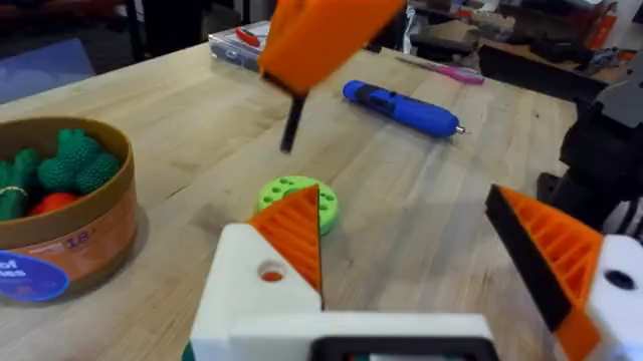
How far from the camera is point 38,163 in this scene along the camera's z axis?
306 mm

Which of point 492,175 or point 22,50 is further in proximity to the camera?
point 22,50

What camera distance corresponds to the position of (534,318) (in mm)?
343

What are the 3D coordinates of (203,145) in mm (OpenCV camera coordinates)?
(-155, -52, 492)

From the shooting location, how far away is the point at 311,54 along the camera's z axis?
0.116m

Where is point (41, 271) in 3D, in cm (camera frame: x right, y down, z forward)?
(-19.7, 6.2, 26.0)

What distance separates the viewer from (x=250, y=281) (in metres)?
0.102

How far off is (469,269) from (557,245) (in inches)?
10.77

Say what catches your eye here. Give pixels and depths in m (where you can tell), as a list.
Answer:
- thin black screw (291,119)
- tan bucket (69,217): 0.245 m
- holder (330,209): 0.395 m
- blue screwdriver (403,108): 0.595 m
- bright green holed disc (286,184): 0.421 m

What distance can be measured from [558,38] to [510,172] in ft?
5.935

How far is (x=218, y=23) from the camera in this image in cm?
236.1

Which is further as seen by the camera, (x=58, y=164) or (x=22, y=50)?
(x=22, y=50)

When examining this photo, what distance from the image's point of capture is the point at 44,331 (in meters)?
0.273

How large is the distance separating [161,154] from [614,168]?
49.9 cm

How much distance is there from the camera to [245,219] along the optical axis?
39.3 cm

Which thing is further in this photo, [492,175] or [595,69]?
[595,69]

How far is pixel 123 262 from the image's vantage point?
1.059ft

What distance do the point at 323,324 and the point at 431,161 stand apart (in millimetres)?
489
